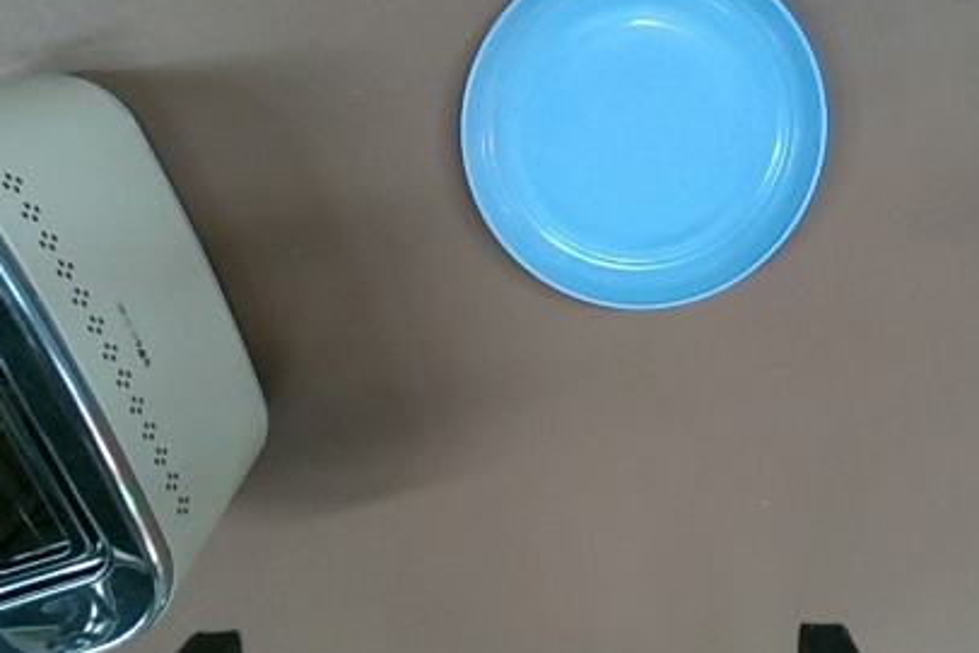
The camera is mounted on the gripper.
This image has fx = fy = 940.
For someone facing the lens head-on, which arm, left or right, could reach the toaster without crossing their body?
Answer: right
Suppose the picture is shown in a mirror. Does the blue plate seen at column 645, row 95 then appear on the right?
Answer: no
